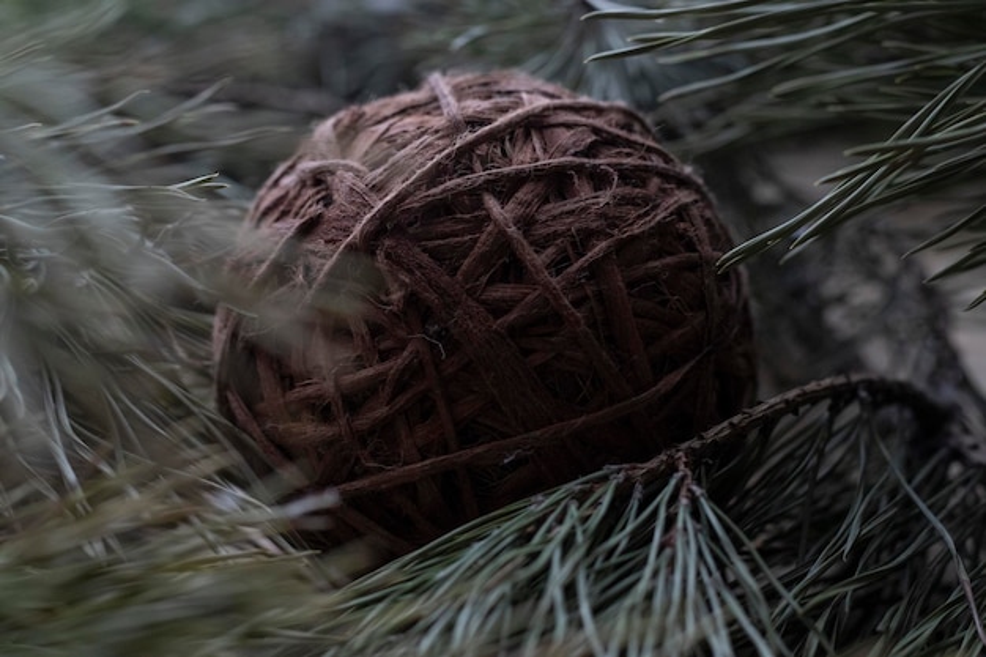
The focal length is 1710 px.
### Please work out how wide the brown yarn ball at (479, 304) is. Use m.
Approximately 0.077 meters.

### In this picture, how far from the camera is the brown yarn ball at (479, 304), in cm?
Approximately 24.4 centimeters.

